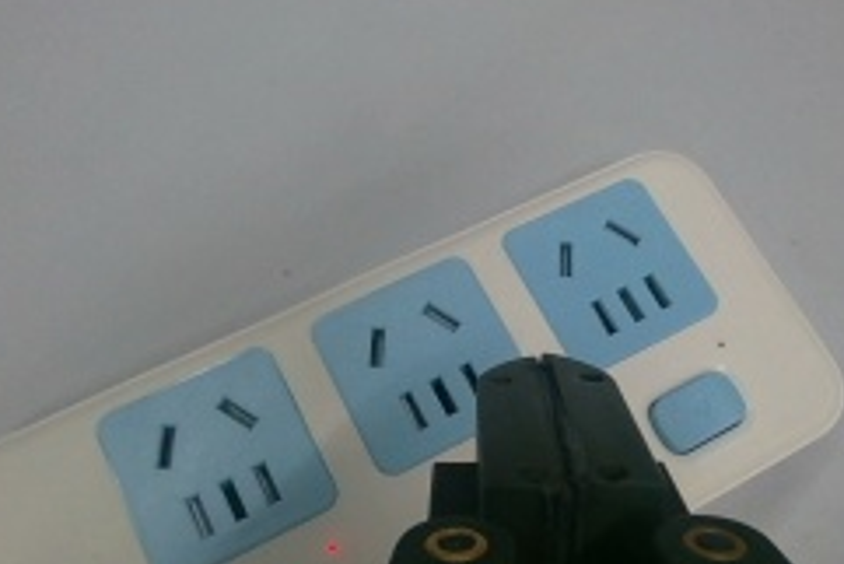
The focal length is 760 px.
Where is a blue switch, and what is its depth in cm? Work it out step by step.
Location: (698, 411)
Endpoints: (683, 383), (712, 440)
Apparent size = √((712 - 683)² + (440 - 383)²) = 64 px
True size ≈ 1.2 cm
Depth = focal length · true size / apparent size = 760 · 1.2 / 64 = 14.2 cm
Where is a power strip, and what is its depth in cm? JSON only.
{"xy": [183, 516], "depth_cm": 13.4}
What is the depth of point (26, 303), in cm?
17.7
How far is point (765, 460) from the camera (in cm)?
14.7
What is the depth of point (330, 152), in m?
0.193
